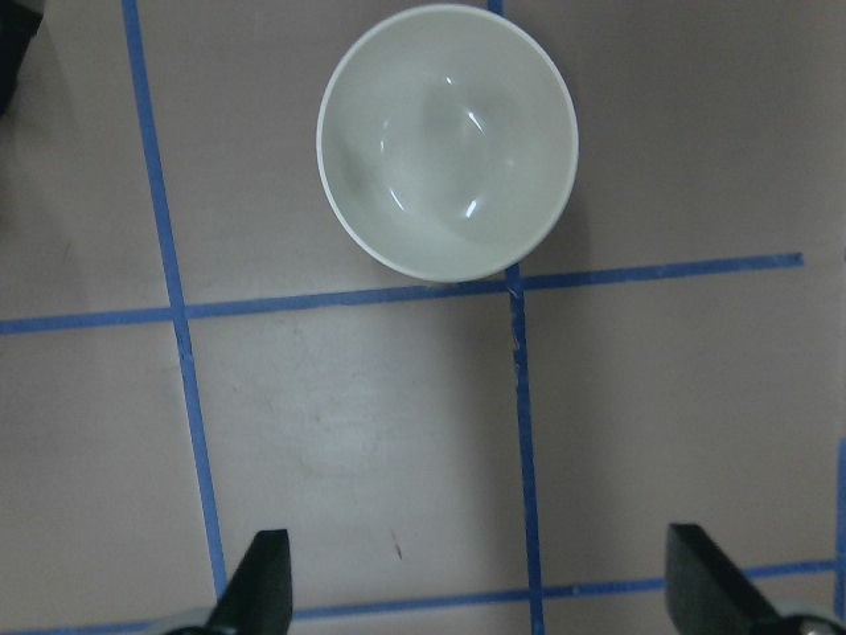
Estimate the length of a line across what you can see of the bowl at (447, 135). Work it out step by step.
True span ≈ 15.4 cm
Edge pixels: (316, 143), (576, 143)
Apparent span = 576 - 316 = 260 px
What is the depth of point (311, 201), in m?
0.43
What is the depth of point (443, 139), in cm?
42.0
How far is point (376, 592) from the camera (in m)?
0.50
